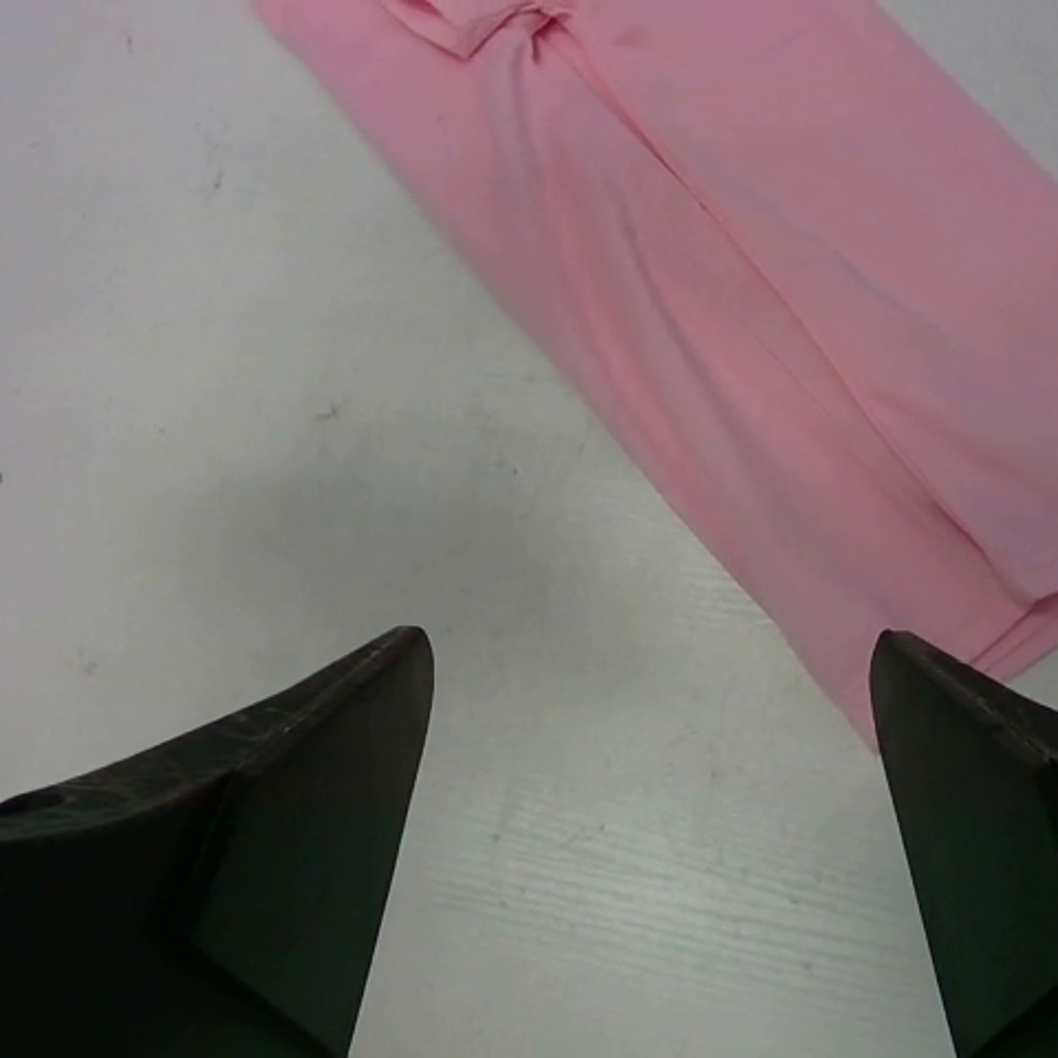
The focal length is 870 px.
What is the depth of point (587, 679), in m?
0.378
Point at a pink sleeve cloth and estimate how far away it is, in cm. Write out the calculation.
Location: (887, 369)
Edge pixels: (584, 394), (955, 85)
Span in the image = sqrt((955 - 584)^2 + (394 - 85)^2) = 483 px
Physical span: about 21.3 cm
Distance from the camera = focal length * physical span / span in the image = 870 * 21.3 / 483 = 38.4 cm
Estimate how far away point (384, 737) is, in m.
0.126
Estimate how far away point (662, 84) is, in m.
0.419
